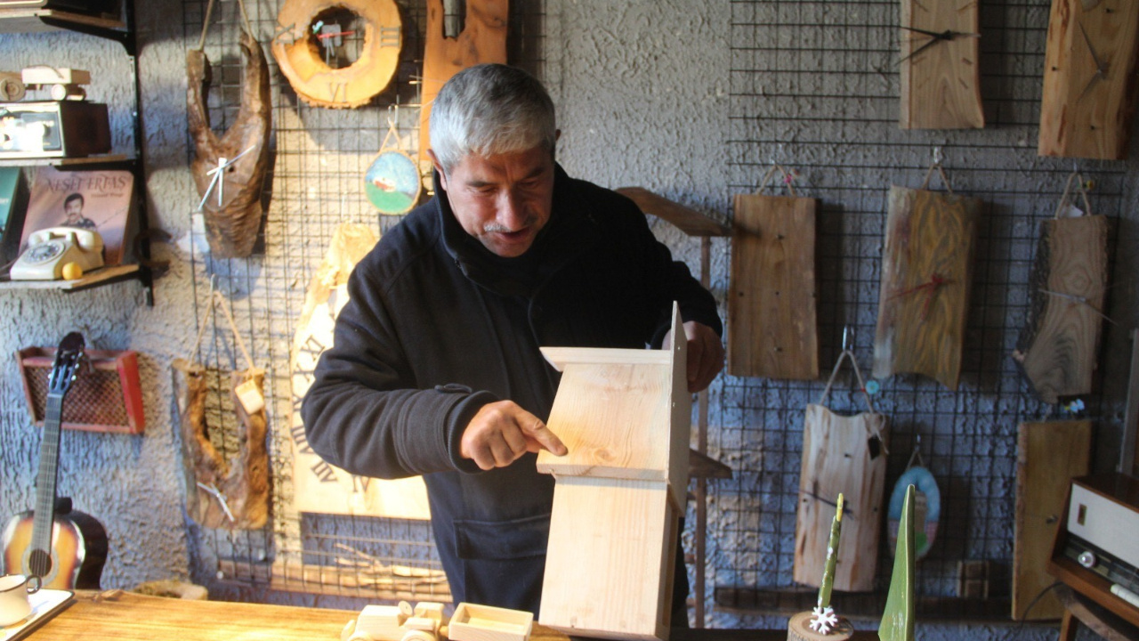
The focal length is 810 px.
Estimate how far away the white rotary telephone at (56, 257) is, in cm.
238.3
